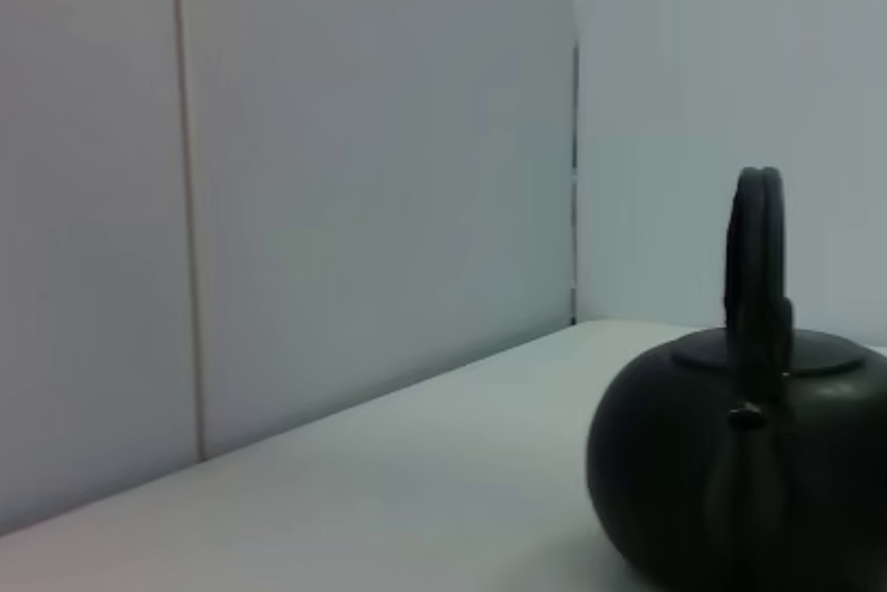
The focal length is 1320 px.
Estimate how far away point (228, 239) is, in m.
0.667
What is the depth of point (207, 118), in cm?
64.3
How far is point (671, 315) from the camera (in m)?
0.981
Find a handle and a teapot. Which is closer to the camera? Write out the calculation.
Handle: at (757, 304), depth ≈ 44.8 cm
Teapot: at (766, 456), depth ≈ 40.6 cm
Comparison: 40.6 < 44.8
Closer: teapot
